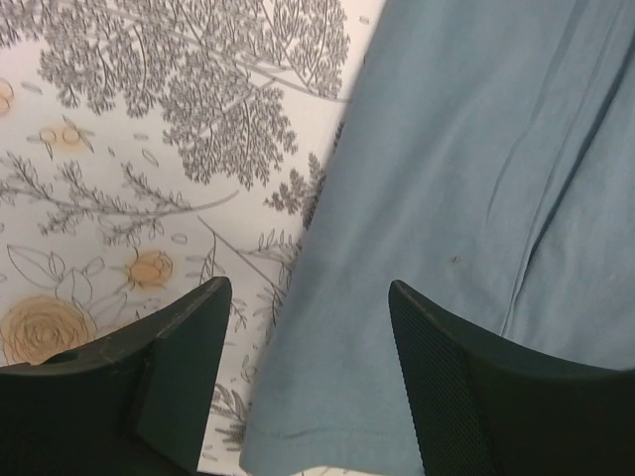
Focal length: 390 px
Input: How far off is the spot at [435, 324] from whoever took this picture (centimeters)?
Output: Depth: 9.7 centimeters.
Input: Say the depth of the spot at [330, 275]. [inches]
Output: That's 7.9 inches.
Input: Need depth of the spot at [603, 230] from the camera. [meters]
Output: Depth: 0.234 meters.
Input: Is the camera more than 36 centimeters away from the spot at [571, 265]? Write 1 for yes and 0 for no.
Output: 0
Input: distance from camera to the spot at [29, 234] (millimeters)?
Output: About 170 millimeters.
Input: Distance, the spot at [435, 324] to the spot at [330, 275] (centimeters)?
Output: It comes to 10.6 centimeters.
